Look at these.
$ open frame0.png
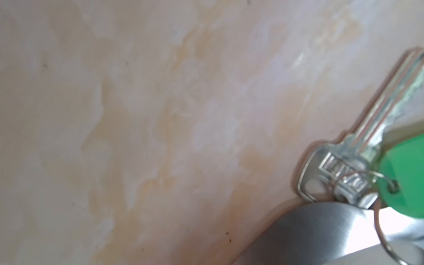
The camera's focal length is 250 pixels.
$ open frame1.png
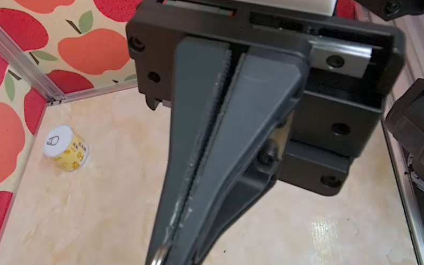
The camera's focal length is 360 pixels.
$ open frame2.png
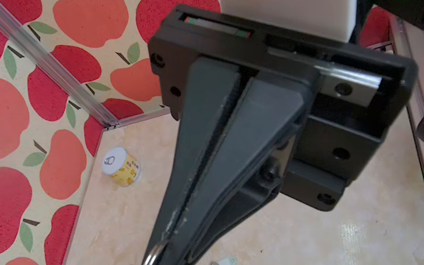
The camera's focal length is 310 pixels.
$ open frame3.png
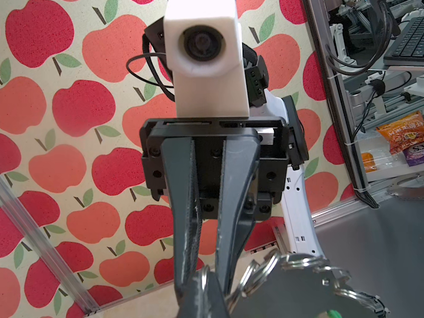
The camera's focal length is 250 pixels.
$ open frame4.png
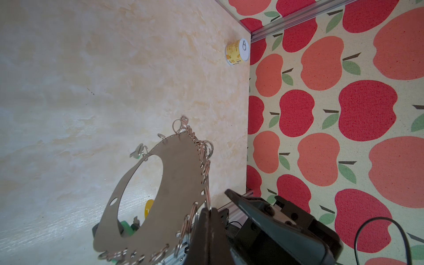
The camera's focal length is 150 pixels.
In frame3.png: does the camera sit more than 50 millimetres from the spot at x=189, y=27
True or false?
True

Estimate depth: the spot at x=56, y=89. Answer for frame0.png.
It's about 99 millimetres away.

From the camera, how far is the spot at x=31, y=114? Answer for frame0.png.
Estimated at 103 millimetres.

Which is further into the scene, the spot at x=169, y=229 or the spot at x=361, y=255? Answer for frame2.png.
Farther: the spot at x=361, y=255

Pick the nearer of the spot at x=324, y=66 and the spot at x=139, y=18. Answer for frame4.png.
The closer one is the spot at x=139, y=18.

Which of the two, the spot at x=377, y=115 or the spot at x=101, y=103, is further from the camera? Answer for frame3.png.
the spot at x=377, y=115

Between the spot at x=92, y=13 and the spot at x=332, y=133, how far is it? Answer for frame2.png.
678 millimetres

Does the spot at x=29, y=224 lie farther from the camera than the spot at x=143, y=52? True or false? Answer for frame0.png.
True

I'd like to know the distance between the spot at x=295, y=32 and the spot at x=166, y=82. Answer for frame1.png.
I'd say 57 millimetres.

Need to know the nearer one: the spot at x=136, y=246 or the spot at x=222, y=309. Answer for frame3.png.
The spot at x=222, y=309 is nearer the lens.

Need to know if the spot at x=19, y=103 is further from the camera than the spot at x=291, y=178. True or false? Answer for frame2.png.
True

